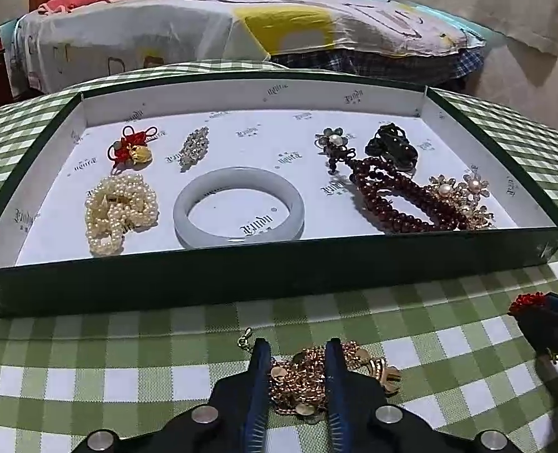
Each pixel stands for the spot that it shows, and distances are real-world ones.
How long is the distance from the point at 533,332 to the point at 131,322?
0.192 meters

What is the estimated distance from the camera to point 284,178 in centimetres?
21.6

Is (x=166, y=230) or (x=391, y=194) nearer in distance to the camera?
(x=166, y=230)

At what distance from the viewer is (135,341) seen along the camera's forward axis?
0.127 metres

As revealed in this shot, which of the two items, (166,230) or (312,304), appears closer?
(312,304)

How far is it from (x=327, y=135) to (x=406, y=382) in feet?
0.565

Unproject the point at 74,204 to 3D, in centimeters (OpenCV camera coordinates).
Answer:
(-12.8, -1.7, 18.8)

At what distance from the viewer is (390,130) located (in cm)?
25.2

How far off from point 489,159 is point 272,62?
1.146ft

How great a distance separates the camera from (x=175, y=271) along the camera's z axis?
4.81 inches

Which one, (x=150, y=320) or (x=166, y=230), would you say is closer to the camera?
(x=150, y=320)

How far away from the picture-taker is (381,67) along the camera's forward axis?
0.773m

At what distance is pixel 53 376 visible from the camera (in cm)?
10.9

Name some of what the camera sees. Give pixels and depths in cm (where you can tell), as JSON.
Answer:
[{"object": "dark red beads", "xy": [398, 200]}, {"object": "checked tablecloth", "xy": [77, 408], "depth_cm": 10.2}, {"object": "gold chain bracelet", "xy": [316, 378]}]

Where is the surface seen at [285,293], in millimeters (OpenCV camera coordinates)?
(3, 29, 147)

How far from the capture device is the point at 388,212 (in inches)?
7.13

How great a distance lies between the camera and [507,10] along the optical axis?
1071mm

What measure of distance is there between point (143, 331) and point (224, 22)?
1.547ft
